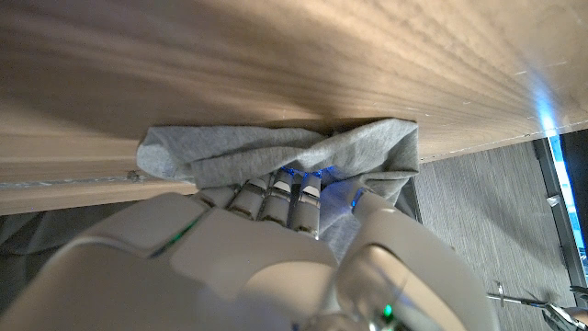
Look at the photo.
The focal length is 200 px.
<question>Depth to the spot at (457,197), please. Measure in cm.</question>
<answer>159.6 cm</answer>
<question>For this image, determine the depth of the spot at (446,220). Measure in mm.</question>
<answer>1624 mm</answer>
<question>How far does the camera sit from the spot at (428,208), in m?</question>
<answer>1.694 m</answer>
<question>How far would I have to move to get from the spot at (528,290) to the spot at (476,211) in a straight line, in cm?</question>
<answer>51.4 cm</answer>
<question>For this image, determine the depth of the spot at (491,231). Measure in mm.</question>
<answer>1471 mm</answer>
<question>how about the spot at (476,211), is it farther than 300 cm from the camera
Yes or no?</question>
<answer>No</answer>
